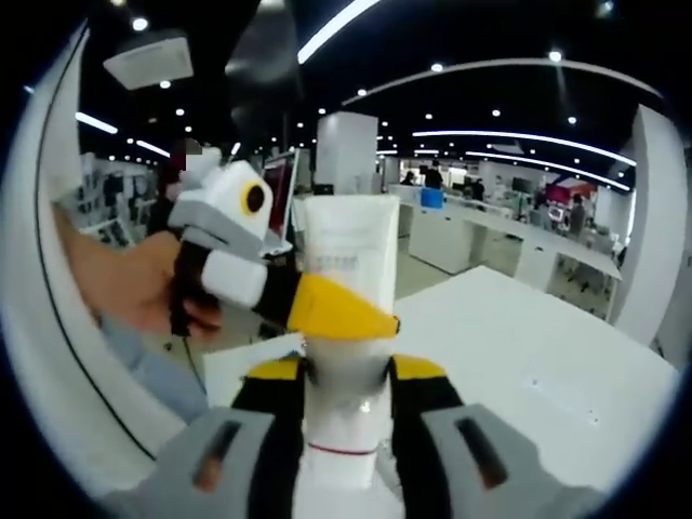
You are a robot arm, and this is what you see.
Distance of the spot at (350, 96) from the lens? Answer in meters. 3.614m or so.
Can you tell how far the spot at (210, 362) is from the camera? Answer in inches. About 15.5in from the camera.
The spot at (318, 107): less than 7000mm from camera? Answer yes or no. yes
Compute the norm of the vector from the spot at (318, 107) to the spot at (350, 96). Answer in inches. They're about 35.3in apart.
